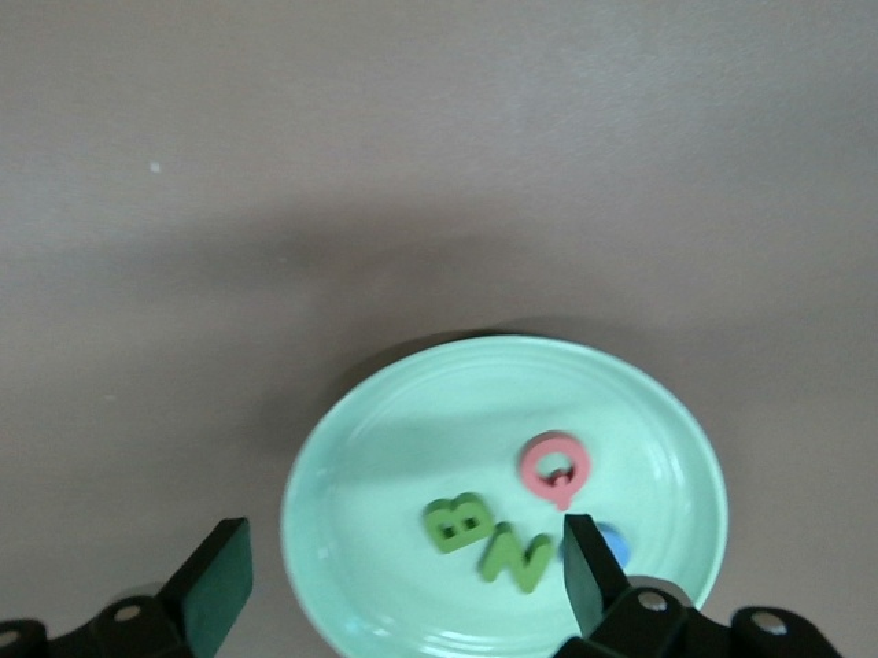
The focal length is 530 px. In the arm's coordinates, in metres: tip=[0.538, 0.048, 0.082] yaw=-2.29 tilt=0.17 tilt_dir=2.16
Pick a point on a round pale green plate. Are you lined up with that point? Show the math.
Round pale green plate: pixel (436, 425)
Spot straight below the gripper: (424, 412)
Error right in the picture: about 0.005 m
Error up in the picture: about -0.007 m
Picture right, in the arm's axes = (cos(yaw), sin(yaw)) = (cos(-2.29), sin(-2.29)) = (-0.659, -0.752)
Picture up, in the arm's axes = (-sin(yaw), cos(yaw)) = (0.752, -0.659)
Move = error right * picture right + error up * picture up = 0.005 * (-0.659, -0.752) + (-0.007) * (0.752, -0.659) = (-0.009, 0.001) m
Target = tip + move = (0.538, 0.048) + (-0.009, 0.001) = (0.529, 0.049) m
Distance to move = sqrt((-0.009)^2 + 0.001^2) = 0.009 m
Lined up (within 0.02 m)? 0.009 < 0.02, so yes
